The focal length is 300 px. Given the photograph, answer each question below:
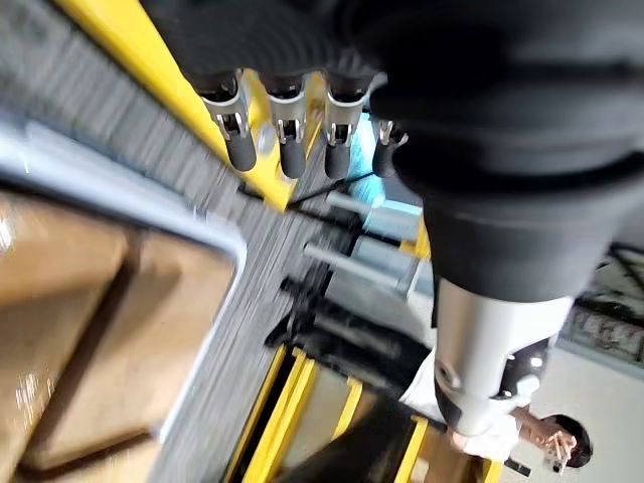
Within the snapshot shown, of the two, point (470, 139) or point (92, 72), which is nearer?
point (470, 139)

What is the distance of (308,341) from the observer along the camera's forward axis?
169.4 cm

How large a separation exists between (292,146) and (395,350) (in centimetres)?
150.5

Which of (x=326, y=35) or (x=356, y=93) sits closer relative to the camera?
(x=326, y=35)

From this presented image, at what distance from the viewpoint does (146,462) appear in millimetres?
298

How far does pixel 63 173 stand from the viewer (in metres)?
0.142

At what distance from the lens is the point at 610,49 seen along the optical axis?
4.6 cm

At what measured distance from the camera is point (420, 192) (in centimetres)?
7.7

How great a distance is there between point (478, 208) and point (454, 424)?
0.171 meters

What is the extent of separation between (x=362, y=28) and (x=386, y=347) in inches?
62.39

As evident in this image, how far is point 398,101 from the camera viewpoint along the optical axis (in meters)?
0.065

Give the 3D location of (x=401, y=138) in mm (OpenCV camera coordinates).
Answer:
(24, -38, 105)

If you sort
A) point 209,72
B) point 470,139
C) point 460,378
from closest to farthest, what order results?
point 470,139 < point 209,72 < point 460,378

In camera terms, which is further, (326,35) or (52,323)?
(52,323)

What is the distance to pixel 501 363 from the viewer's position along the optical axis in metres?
0.135

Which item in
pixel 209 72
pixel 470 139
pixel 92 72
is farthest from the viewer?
pixel 92 72

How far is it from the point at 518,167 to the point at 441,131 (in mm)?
17

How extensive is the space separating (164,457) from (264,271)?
828mm

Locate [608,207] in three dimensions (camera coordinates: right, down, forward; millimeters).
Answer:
(59, -9, 66)

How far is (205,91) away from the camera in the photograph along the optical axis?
102 mm

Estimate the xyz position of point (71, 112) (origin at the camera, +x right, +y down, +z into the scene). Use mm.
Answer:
(-456, -239, 533)

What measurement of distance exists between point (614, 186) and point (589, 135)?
0.014 m

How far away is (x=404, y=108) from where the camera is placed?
65mm
